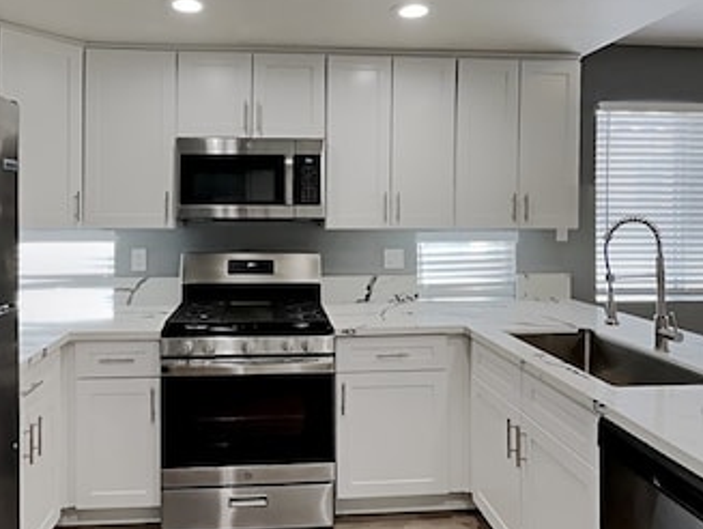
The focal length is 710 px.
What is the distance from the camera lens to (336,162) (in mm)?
3670

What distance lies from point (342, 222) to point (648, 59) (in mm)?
2094

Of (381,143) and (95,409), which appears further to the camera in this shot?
(381,143)

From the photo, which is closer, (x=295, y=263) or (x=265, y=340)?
(x=265, y=340)

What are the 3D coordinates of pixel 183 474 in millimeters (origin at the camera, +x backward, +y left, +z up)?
(-3043, 742, -925)

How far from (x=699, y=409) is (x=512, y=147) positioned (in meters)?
2.27

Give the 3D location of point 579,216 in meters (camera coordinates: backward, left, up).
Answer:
(-4.19, -1.29, 0.27)

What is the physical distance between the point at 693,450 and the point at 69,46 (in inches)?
125

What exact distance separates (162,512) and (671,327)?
2198 mm

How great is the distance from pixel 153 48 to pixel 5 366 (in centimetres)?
224

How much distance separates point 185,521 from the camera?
9.96 ft

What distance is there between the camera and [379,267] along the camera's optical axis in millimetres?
4013

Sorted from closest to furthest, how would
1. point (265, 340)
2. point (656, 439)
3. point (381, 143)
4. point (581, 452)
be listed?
1. point (656, 439)
2. point (581, 452)
3. point (265, 340)
4. point (381, 143)

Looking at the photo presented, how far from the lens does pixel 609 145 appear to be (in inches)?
168

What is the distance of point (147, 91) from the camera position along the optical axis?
3530mm

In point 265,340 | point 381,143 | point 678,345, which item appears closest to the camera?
point 678,345

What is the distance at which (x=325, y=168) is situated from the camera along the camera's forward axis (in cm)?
364

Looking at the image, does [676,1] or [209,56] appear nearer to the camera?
[676,1]

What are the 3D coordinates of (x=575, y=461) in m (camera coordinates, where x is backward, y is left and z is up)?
(-2.12, -0.65, -0.58)

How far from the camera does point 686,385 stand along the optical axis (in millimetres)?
2144

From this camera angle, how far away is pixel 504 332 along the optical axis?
123 inches

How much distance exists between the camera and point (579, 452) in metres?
2.09

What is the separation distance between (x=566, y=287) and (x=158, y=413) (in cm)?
243
